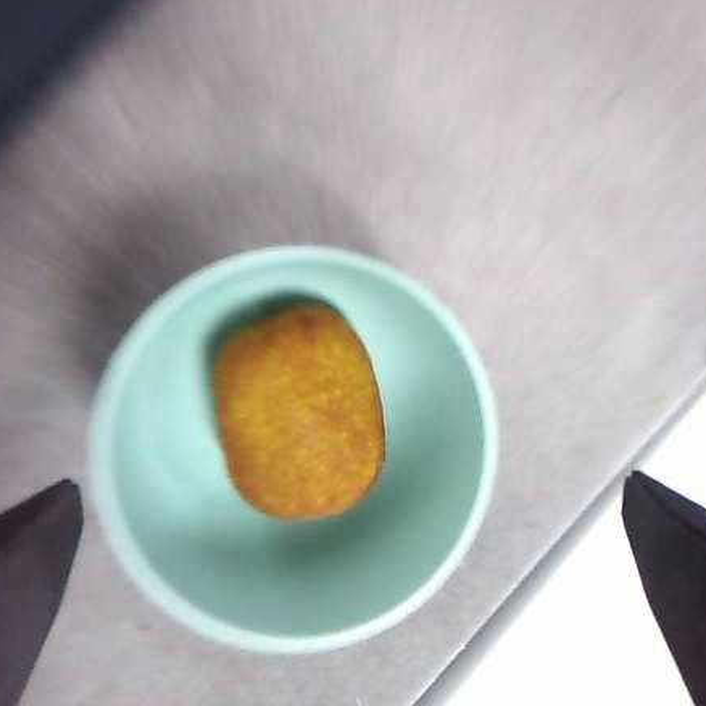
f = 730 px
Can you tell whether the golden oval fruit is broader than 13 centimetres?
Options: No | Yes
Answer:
No
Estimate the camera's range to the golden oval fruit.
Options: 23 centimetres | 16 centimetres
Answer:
23 centimetres
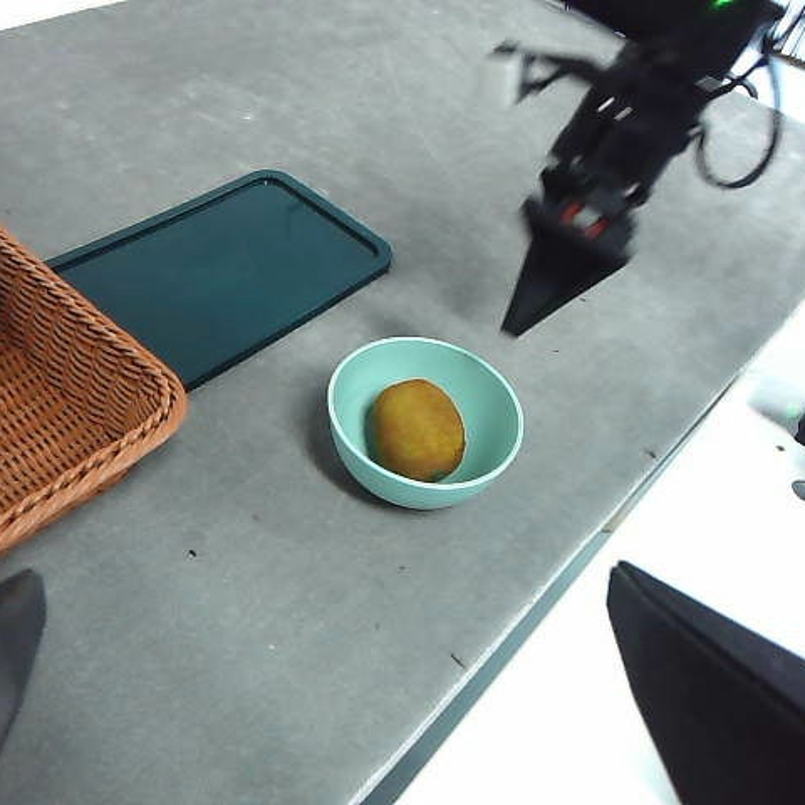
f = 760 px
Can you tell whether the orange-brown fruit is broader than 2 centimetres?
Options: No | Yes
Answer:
Yes
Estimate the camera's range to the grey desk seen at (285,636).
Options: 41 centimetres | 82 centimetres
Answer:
41 centimetres
